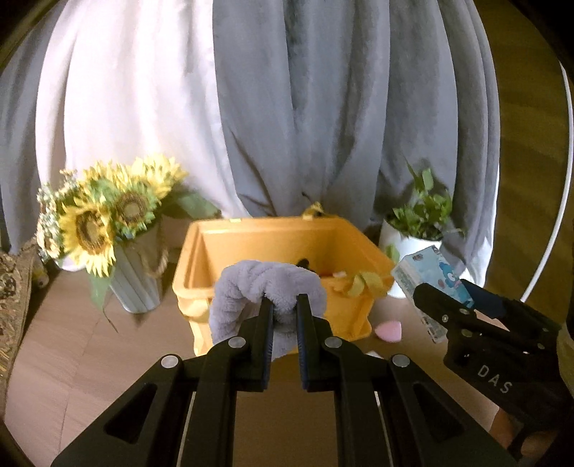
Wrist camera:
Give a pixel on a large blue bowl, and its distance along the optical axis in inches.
This photo doesn't show any large blue bowl.

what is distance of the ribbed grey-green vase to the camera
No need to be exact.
That's 12 in.

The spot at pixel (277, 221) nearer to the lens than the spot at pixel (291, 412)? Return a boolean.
false

